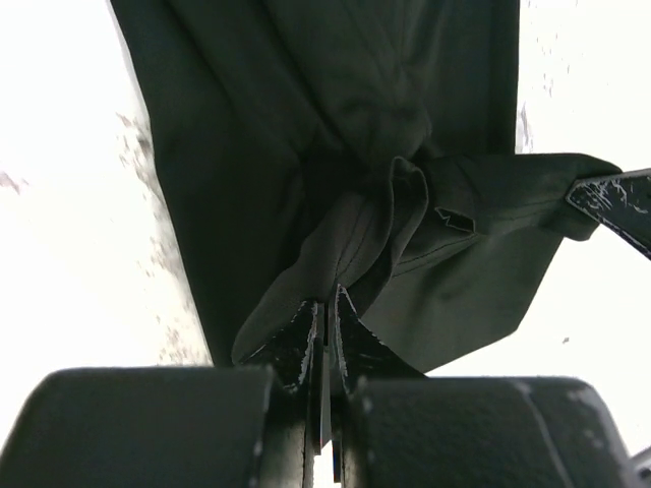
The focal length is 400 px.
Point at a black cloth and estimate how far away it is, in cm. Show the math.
Location: (336, 136)
Edges: (162, 185), (569, 185)
Size in pixels = 569 - 162 = 407 px
True size: about 21.7 cm
Depth = focal length * true size / size in pixels = 400 * 21.7 / 407 = 21.3 cm
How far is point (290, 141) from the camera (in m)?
0.215
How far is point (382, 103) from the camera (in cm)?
22.5
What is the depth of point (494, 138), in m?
0.279
